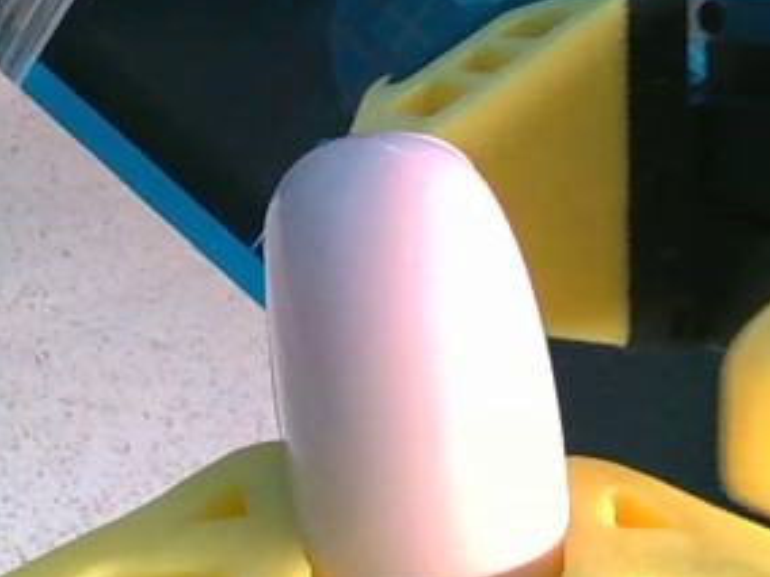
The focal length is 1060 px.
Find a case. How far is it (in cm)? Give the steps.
Position in the image: (408, 407)
Endpoints: (289, 450), (557, 406)
Span in the image = sqrt((557 - 289)**2 + (450 - 406)**2) = 272 px
Real span ~ 1.9 cm
Depth = focal length * real span / span in the image = 1060 * 1.9 / 272 = 7.4 cm
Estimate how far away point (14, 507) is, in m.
0.441
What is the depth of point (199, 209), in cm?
78.8
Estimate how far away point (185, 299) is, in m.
0.656
